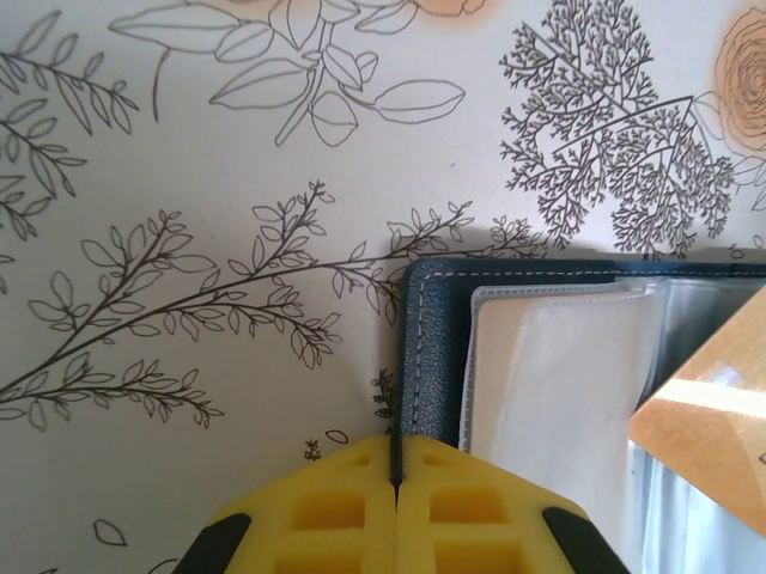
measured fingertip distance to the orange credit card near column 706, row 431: 8.5 centimeters
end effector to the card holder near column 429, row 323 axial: 1.4 centimeters
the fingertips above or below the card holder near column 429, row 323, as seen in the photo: below
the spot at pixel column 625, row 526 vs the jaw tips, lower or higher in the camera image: lower
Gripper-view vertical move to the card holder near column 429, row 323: up
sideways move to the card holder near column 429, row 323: right: 0.7 centimeters
